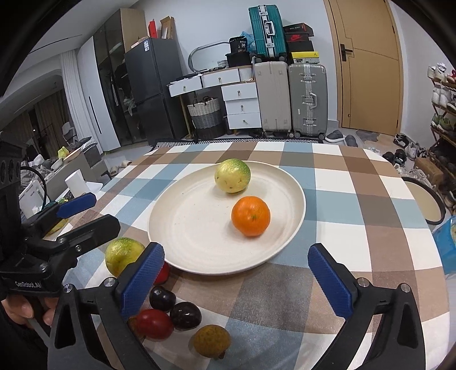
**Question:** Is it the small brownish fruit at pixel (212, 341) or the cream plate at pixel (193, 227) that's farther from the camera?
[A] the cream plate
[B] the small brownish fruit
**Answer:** [A]

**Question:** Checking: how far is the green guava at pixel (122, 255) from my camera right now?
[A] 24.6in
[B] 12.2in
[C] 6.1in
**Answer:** [C]

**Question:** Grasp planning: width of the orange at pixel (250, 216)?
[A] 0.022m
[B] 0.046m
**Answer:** [B]

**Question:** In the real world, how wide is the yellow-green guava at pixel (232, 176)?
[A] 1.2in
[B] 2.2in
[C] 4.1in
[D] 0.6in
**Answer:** [B]

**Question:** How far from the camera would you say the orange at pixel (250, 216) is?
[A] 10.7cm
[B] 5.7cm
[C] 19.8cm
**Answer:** [C]

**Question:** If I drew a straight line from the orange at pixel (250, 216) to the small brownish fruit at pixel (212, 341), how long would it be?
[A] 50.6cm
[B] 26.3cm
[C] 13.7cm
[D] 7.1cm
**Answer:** [C]

